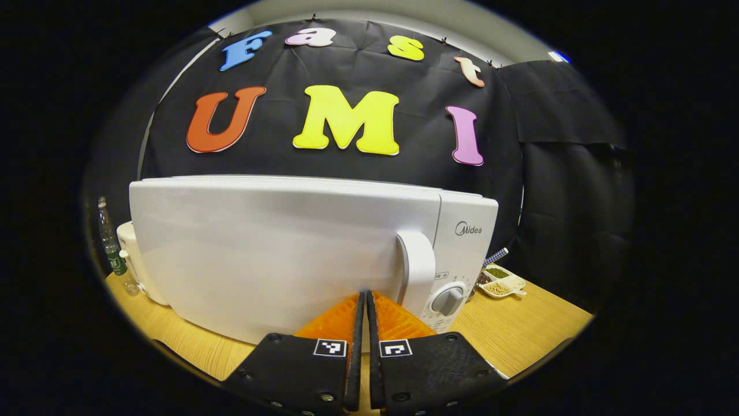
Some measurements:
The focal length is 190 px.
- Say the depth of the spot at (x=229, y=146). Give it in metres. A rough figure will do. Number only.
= 0.43
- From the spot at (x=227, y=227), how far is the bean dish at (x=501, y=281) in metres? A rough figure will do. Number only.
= 0.51
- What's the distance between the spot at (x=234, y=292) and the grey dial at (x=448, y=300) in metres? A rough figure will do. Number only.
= 0.19
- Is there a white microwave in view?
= yes
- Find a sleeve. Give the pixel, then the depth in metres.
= not in the image
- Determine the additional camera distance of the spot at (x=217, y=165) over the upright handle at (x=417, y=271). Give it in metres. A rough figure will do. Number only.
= 0.31
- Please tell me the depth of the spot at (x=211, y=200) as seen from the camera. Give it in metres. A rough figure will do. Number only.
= 0.10
